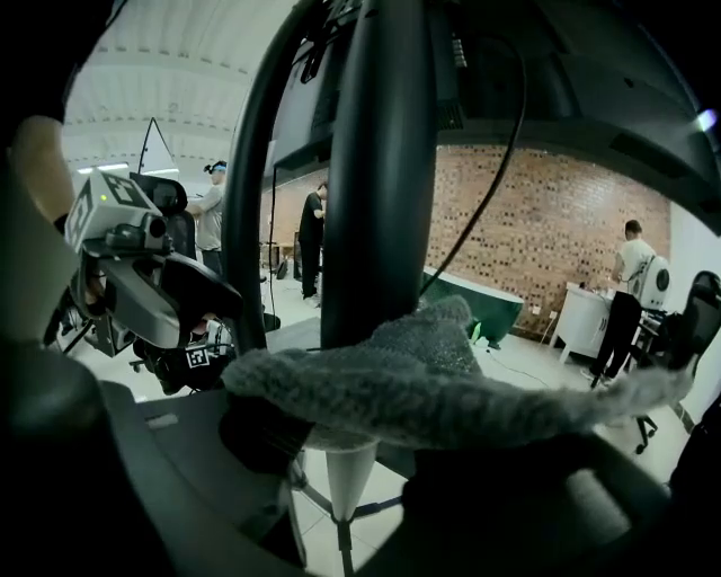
From this vantage point, how far off is pixel (x=501, y=225)? ~5.4 ft
How far from the camera would you say pixel (x=443, y=215) is? ~6.7 ft
Would pixel (x=443, y=201) be more than 10 ft from the camera in this shot? Return a boolean. false
i need the depth for pixel (x=486, y=277) ~6.2 ft
